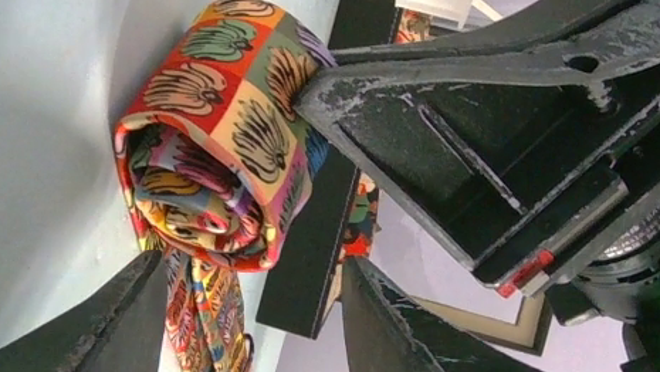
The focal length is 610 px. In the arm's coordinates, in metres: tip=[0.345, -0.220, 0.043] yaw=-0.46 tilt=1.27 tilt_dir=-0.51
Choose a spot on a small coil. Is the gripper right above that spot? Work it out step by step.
Small coil: at (216, 137)
Going straight down, the gripper lands at: (101, 226)
Error right in the picture: about 0.011 m
Error up in the picture: about 0.031 m
Picture right, in the arm's axes = (cos(yaw), sin(yaw)) = (cos(-0.46), sin(-0.46)) = (0.896, -0.444)
Picture up, in the arm's axes = (-sin(yaw), cos(yaw)) = (0.444, 0.896)
Move = error right * picture right + error up * picture up = 0.011 * (0.896, -0.444) + 0.031 * (0.444, 0.896) = (0.024, 0.023) m
Target = tip + move = (0.345, -0.220) + (0.024, 0.023) = (0.369, -0.197) m
Length of the move = sqrt(0.024^2 + 0.023^2) = 0.033 m
Lined up (within 0.02 m)? 0.033 >= 0.02, so no
